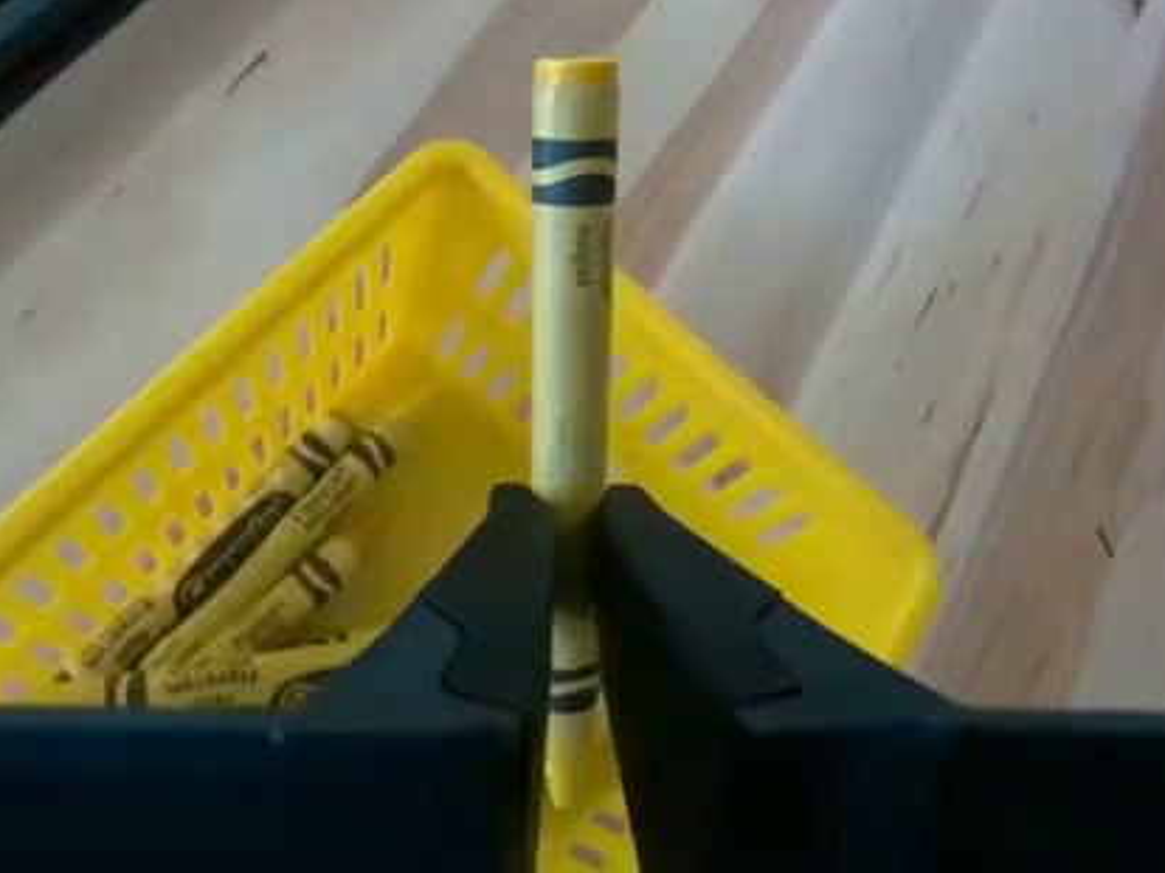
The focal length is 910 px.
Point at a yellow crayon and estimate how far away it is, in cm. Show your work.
Position in the image: (144, 618)
Edge pixels: (87, 675), (352, 423)
Apparent size = √((352 − 87)² + (675 − 423)²) = 366 px
Actual size ≈ 6.5 cm
Distance = focal length × actual size / apparent size = 910 × 6.5 / 366 = 16.2 cm
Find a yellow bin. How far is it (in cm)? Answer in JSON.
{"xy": [384, 322], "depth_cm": 17.9}
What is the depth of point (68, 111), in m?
0.206
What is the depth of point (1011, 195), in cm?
26.3
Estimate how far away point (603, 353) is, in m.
0.096
